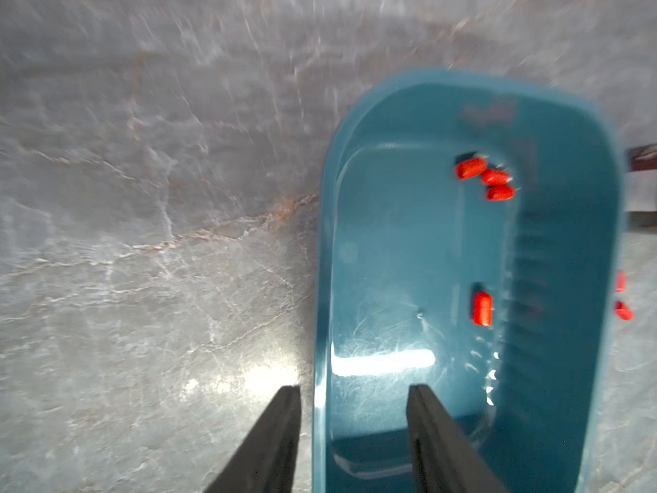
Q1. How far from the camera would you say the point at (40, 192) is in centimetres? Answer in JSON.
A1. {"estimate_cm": 15.0}

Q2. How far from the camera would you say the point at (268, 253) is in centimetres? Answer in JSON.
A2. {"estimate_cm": 17.3}

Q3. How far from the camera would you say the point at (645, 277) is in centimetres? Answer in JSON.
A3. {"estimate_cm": 23.5}

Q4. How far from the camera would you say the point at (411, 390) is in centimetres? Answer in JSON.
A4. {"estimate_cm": 8.9}

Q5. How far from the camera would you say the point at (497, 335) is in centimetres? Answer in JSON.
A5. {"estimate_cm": 20.9}

